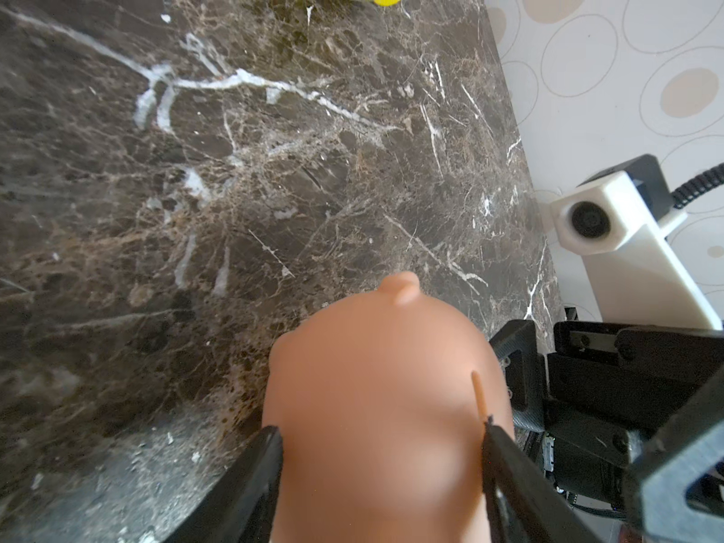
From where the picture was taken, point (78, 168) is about 124mm away.
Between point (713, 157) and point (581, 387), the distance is 493mm.
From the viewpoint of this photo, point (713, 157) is 408mm away.
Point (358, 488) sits 84mm from the camera.
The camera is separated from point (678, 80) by 406mm.
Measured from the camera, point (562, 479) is 345mm away.
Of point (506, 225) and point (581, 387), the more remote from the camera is point (506, 225).
